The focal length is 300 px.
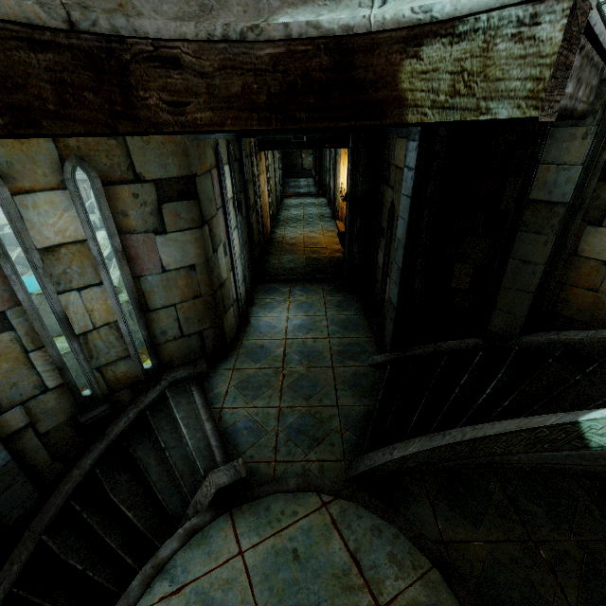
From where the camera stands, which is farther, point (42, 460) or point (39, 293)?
point (39, 293)

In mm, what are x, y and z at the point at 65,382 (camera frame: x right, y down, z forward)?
(-3422, 1141, 4371)

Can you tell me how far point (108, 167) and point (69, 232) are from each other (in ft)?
3.18

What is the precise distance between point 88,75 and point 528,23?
6.56 ft

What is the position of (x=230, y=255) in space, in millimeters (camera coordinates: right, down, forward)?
(-1459, -963, 6102)

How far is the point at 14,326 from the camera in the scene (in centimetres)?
378

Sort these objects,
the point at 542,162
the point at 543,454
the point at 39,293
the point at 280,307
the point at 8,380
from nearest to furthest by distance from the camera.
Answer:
the point at 543,454 → the point at 542,162 → the point at 8,380 → the point at 280,307 → the point at 39,293

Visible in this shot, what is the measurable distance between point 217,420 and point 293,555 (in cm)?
212

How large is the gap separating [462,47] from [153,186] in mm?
3957

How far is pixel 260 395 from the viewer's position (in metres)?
5.13

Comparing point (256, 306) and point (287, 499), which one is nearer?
point (287, 499)

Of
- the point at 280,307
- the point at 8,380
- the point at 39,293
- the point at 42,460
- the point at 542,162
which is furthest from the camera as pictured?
the point at 39,293

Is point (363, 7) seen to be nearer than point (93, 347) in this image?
Yes

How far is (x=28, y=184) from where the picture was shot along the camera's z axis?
3.47m

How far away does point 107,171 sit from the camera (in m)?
3.85

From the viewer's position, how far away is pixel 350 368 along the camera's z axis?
5648 millimetres

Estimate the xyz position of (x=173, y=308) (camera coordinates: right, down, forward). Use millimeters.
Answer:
(-2139, 86, 5016)

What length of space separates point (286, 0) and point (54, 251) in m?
3.91

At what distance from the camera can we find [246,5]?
5.27ft

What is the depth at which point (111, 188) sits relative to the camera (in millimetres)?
3943

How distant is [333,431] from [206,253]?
342cm

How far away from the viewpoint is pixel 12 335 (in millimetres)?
3789

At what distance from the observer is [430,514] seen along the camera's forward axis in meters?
3.46
